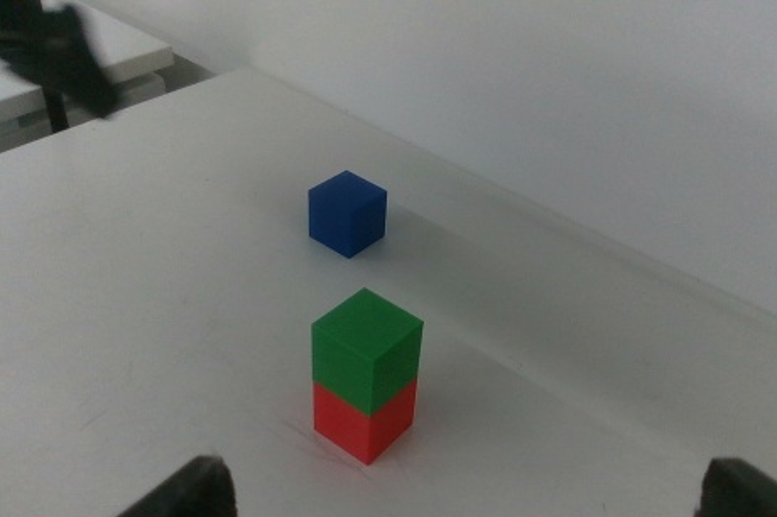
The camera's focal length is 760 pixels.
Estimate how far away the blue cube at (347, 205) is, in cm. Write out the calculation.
Physical size ≈ 8.0 cm
Endpoints: (347, 171), (347, 257)
Apparent size = 257 − 171 = 86 px
Depth = focal length × physical size ÷ apparent size = 760 × 8.0 ÷ 86 = 70.7 cm
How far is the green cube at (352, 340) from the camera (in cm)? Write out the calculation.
Physical size ≈ 7.5 cm
Endpoints: (319, 319), (412, 379)
Apparent size = √((412 − 319)² + (379 − 319)²) = 111 px
Depth = focal length × physical size ÷ apparent size = 760 × 7.5 ÷ 111 = 51.4 cm
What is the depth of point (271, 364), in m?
0.582
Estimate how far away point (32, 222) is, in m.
0.684
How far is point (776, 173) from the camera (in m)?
0.640
